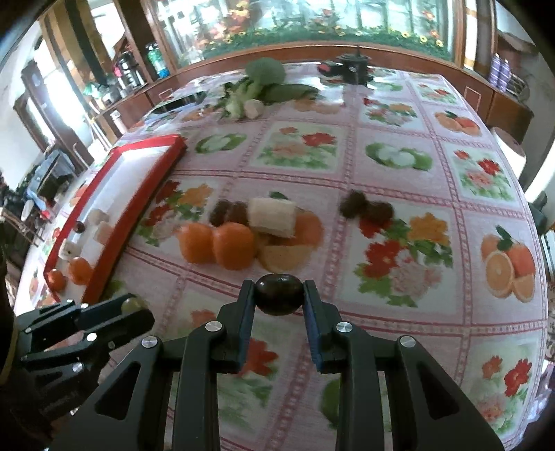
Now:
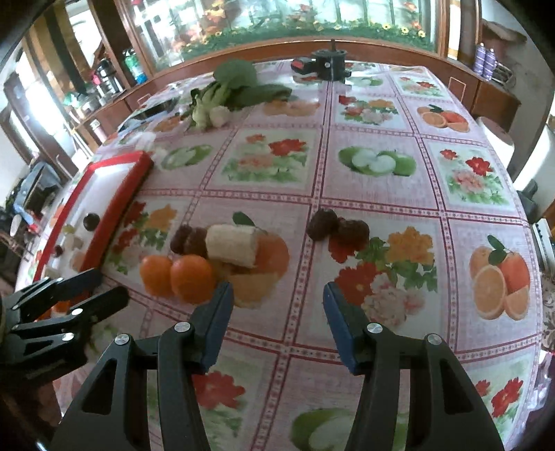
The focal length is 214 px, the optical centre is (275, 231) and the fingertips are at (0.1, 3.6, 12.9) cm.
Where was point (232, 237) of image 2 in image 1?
[275, 207]
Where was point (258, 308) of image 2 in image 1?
[295, 275]
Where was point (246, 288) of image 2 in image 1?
[283, 257]
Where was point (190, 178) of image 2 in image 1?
[226, 161]
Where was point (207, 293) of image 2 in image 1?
[247, 261]
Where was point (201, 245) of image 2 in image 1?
[241, 216]
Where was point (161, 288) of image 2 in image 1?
[201, 253]
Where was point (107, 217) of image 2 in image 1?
[138, 194]
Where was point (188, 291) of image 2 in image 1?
[230, 254]
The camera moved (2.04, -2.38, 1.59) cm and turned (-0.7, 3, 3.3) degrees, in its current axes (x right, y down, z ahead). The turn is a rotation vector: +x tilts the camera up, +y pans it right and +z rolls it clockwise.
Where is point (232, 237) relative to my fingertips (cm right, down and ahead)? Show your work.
In image 1: (275, 207)
Lens distortion: small
Without the rotation = (275, 207) rotated by (0.7, -3, -3.3) degrees = (262, 205)
Disparity in y = 205 - 237 = -32 px
Pixels from centre = 205 - 231 = -26 px
Depth = (focal length × move down - pixels from centre × move ahead) / disparity = (214 × (-2.38) - (-26) × 1.59) / (-32) = (-509.32 - (-41.34)) / (-32) = -467.98 / (-32) = 14.6 cm
Right of the camera = (x - centre x) × depth / focal length = (232 - 275) × 14.6 / 214 = -2.9 cm
Down from the camera = (y - centre y) × depth / focal length = (237 - 231) × 14.6 / 214 = 0.4 cm
From the fingertips = (right, down, depth) - fingertips = (-2.9, 0.4, 14.6) - (0.1, 3.6, 12.9) = (-3.0, -3.2, 1.7) cm
Would the fingertips close on that exact spot? no
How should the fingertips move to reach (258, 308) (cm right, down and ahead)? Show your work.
In image 1: (295, 275)
Lens distortion: small
Without the rotation = (295, 275) rotated by (0.7, -3, -3.3) degrees = (286, 271)
Disparity in y = 271 - 308 = -37 px
Pixels from centre = 271 - 231 = 40 px
Depth = (focal length × move down - pixels from centre × move ahead) / disparity = (214 × (-2.38) - 40 × 1.59) / (-37) = (-509.32 - 63.6) / (-37) = -572.92 / (-37) = 15.5 cm
Right of the camera ≈ -1.3 cm
Down from the camera ≈ 5.8 cm
From the fingertips = (right, down, depth) - fingertips = (-1.3, 5.8, 15.5) - (0.1, 3.6, 12.9) = (-1.4, 2.2, 2.6) cm
Would the fingertips close on that exact spot? no
